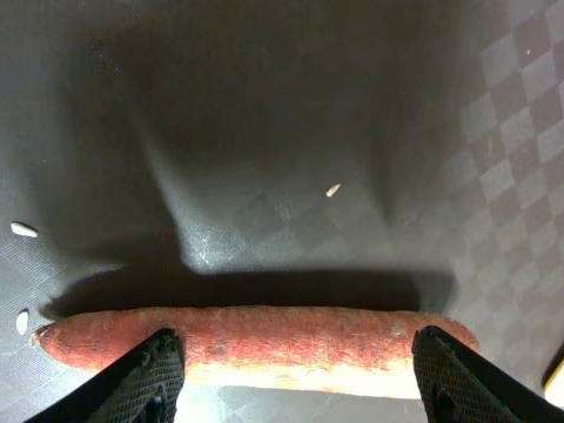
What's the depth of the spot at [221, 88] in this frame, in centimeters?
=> Its depth is about 9.3 cm.
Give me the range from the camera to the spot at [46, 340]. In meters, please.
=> The camera is 0.095 m from the spot at [46, 340].
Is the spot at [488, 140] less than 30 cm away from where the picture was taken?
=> yes
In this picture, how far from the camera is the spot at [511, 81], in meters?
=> 0.115 m, roughly.
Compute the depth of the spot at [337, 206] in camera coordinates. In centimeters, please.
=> Looks like 11.3 cm.
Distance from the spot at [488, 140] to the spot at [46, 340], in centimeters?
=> Best guess: 13.8 cm.
